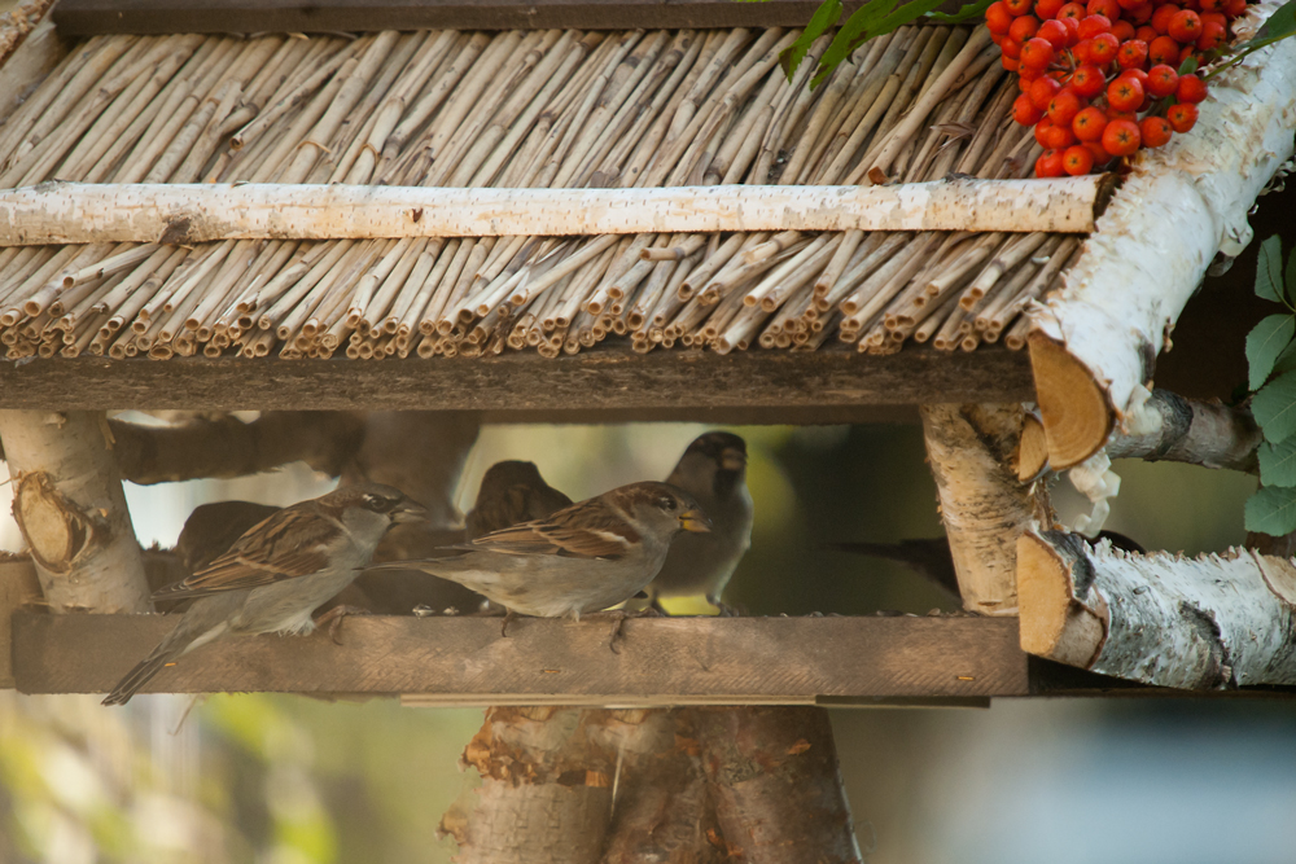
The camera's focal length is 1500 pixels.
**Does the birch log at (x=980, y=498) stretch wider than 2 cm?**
yes

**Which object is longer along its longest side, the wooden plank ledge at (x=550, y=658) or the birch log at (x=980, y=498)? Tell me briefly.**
The wooden plank ledge, in real size.

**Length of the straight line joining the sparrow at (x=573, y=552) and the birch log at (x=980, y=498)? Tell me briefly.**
That's roughly 17.4 cm.

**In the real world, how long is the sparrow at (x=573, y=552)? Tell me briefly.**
My estimate is 14.8 cm.

